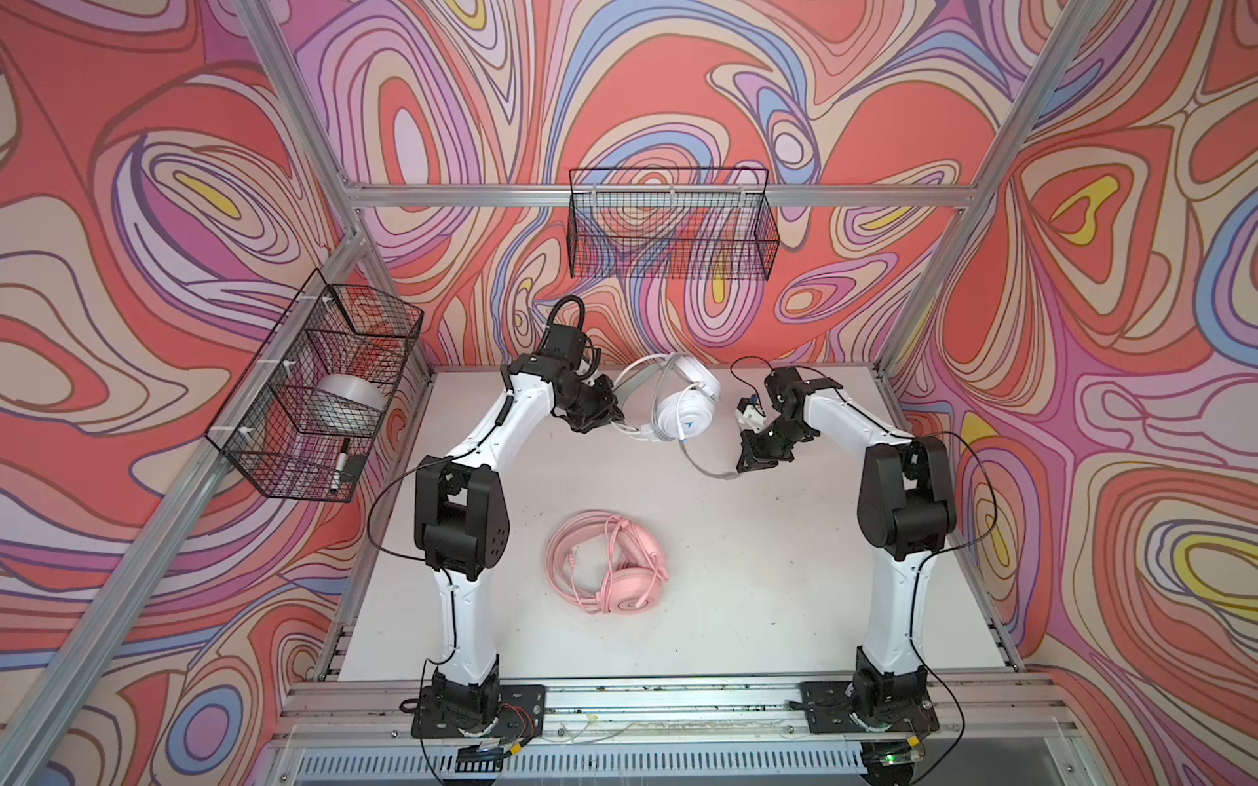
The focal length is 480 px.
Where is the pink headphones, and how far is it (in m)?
(637, 579), 0.794 m
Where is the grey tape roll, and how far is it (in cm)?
(362, 392), 75.1 cm
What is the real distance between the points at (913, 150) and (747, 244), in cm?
33.4
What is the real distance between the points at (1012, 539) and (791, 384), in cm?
50.0
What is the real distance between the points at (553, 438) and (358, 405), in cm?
44.8
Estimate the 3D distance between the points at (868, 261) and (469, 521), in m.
1.007
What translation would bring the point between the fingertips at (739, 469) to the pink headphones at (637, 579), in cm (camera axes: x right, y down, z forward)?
-21.2, 15.9, -19.3
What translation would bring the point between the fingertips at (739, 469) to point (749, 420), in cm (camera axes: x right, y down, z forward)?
1.3, -10.3, -3.5
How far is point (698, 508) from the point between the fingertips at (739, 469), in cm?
11.6
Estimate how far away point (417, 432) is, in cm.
111.0
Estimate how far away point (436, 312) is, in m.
1.143
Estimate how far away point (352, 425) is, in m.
0.751
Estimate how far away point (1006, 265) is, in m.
0.873
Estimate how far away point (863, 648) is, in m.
0.683
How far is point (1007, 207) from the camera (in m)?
0.880
